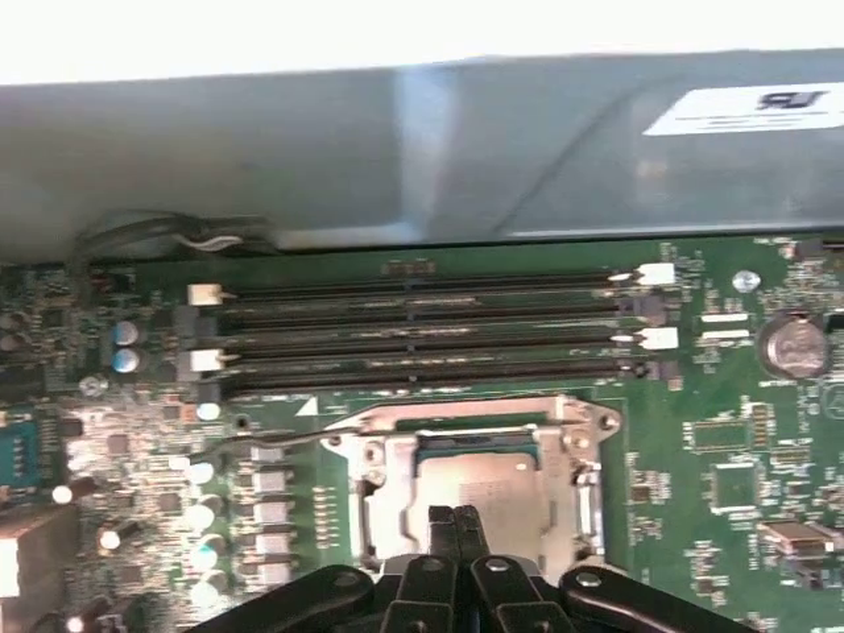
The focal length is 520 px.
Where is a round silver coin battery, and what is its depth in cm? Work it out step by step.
Location: (794, 346)
Edge pixels: (796, 319), (796, 377)
Span in the image = 377 - 319 = 58 px
True span: about 2.0 cm
Distance = focal length * true span / span in the image = 520 * 2.0 / 58 = 17.9 cm
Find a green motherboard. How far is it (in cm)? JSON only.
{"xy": [712, 437], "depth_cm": 18.3}
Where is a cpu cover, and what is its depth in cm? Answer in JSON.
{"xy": [380, 504], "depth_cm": 17.3}
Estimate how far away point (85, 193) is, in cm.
11.4
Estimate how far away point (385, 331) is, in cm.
17.8
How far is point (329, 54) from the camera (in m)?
0.062
